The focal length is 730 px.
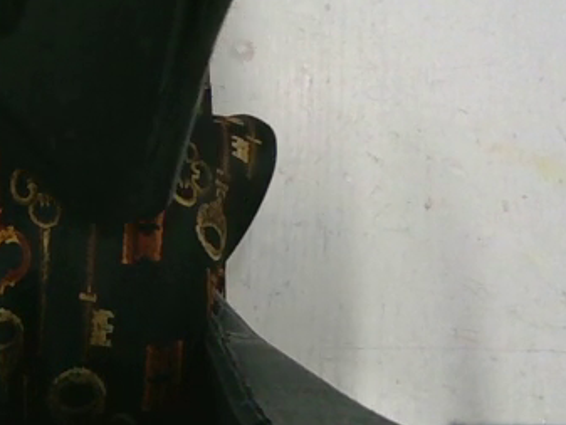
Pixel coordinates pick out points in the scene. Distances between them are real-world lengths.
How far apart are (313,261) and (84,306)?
0.079 m

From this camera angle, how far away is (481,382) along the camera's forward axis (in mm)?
171

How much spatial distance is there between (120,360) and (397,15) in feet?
0.423

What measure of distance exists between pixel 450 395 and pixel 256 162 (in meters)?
0.075

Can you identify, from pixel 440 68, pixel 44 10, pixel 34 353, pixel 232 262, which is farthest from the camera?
pixel 440 68

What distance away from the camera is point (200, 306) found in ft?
0.349

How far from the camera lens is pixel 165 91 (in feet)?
0.273

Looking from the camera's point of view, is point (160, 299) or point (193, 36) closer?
point (193, 36)

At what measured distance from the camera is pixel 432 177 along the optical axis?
0.601 ft

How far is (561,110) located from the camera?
0.648 feet

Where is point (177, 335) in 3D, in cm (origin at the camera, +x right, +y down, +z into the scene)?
(-1.5, 1.7, 10.3)

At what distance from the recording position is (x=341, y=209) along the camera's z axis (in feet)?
0.574

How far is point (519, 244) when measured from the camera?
183mm

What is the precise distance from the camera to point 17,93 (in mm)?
75

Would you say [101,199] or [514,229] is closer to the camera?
[101,199]

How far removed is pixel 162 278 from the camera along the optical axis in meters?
0.103

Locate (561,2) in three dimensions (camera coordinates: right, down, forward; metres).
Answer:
(0.070, -0.055, 0.208)

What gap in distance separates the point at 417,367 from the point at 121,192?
98 mm

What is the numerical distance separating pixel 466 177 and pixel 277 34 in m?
0.057

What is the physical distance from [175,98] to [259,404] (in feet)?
0.118

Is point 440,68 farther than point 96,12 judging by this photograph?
Yes

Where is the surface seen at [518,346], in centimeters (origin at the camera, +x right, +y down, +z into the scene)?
(5.0, 3.0, 17.5)

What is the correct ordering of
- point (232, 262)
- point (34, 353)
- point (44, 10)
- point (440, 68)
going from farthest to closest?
point (440, 68)
point (232, 262)
point (34, 353)
point (44, 10)
